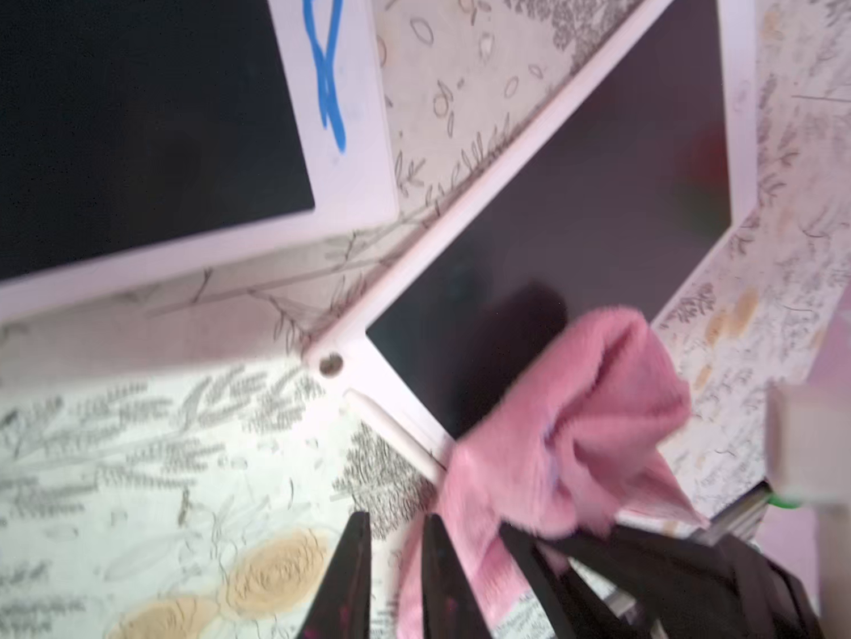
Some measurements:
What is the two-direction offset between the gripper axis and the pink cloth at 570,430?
Right by 70 mm / down by 31 mm.
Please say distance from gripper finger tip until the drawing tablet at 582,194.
141 mm.
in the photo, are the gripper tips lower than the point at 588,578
No.
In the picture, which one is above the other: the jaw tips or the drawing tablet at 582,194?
The drawing tablet at 582,194.
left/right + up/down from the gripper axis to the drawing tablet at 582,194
Right by 76 mm / up by 54 mm.
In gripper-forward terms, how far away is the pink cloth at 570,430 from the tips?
63 mm.
